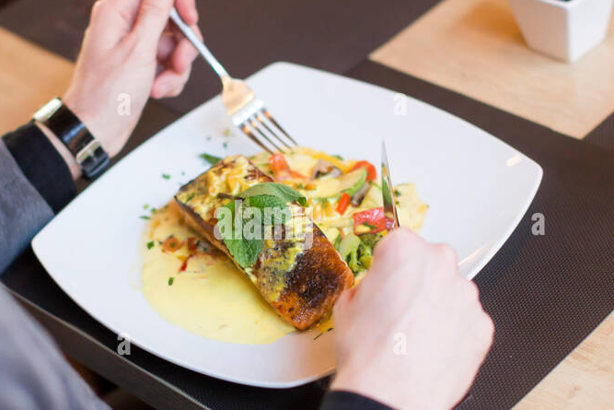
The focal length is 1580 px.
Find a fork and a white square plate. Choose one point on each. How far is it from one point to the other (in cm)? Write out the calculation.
Fork: pixel (230, 87), depth: about 99.5 cm
White square plate: pixel (318, 123), depth: about 97.9 cm
Offset in the image plane: about 6.0 cm
Depth offset = 99.5 - 97.9 = 1.6 cm
Straight-line distance = sqrt(offset in the image plane^2 + depth offset^2) = sqrt(6.0^2 + 1.6^2) = 6.2 cm
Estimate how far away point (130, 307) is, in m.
0.893
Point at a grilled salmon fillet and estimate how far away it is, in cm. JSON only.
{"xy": [283, 258], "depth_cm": 85.4}
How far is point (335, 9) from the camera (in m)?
1.110
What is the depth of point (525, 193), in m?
0.889
